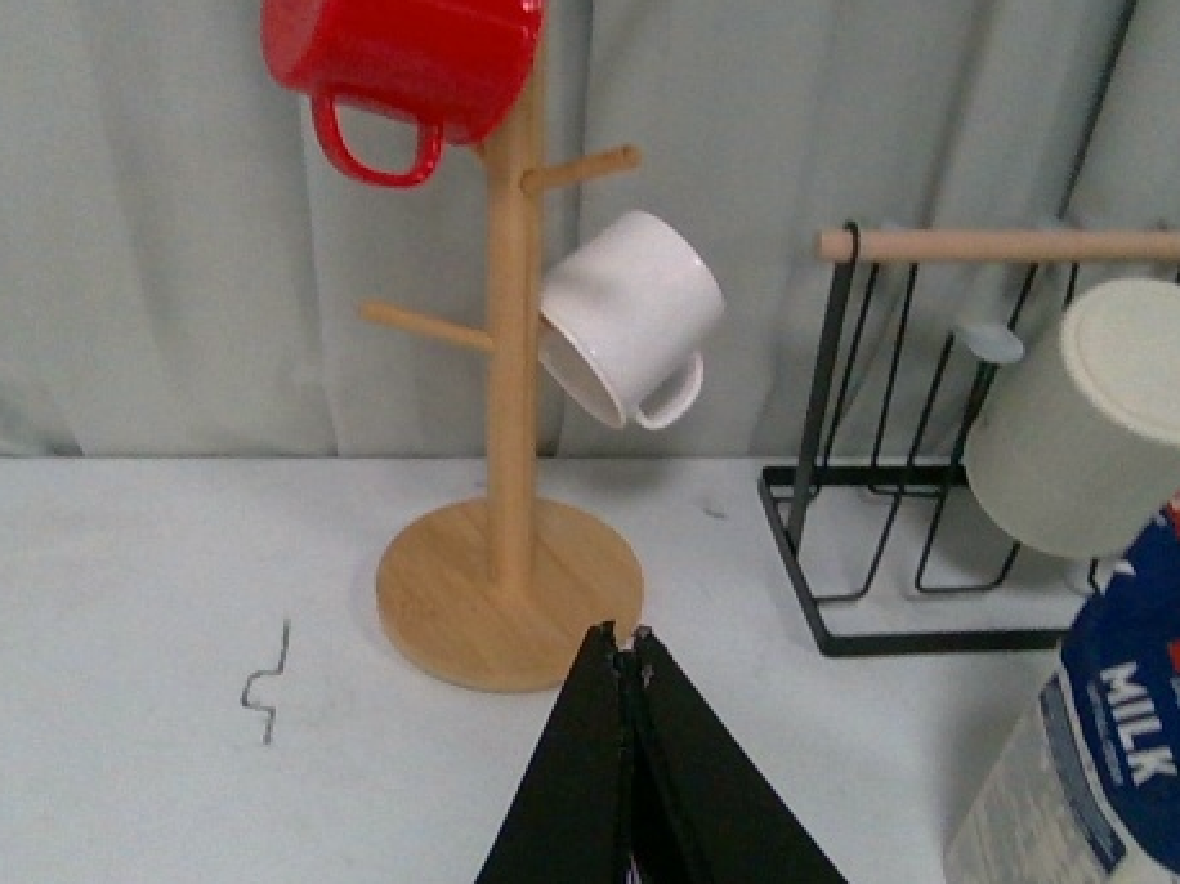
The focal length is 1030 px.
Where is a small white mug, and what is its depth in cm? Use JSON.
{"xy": [1140, 390], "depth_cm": 36.8}
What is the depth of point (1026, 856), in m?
0.310
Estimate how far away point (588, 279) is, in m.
0.417
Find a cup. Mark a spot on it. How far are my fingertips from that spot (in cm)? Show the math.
Where the fingertips would meet: pixel (597, 634), depth ≈ 10.2 cm
Cup: pixel (400, 1), depth ≈ 29.8 cm
Forward = object depth - fingertip depth = 29.8 - 10.2 = 19.6 cm
Right of the fingertips ≈ -4.0 cm
Down from the fingertips ≈ -14.2 cm
Straight-line distance = √(forward² + right² + down²) = √(19.6² + (-4.0)² + (-14.2)²) = 24.5 cm
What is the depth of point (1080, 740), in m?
0.288
